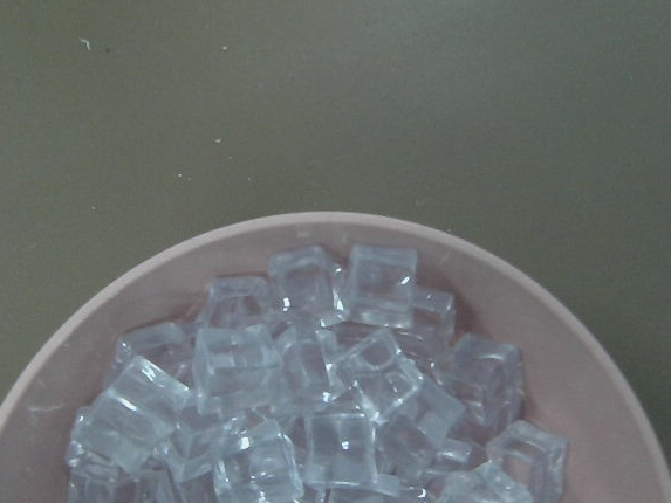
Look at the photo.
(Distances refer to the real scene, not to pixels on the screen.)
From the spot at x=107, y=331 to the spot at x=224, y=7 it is 19.2 cm.
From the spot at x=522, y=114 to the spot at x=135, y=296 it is 21.2 cm.
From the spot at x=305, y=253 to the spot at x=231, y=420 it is 6.0 cm.
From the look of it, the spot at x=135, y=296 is 16.6 cm from the camera.
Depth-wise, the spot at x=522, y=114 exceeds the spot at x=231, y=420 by 10.4 cm.
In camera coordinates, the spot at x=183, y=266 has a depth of 16.7 cm.
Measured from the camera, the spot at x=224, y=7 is 28.5 cm away.
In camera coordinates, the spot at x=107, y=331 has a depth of 16.9 cm.
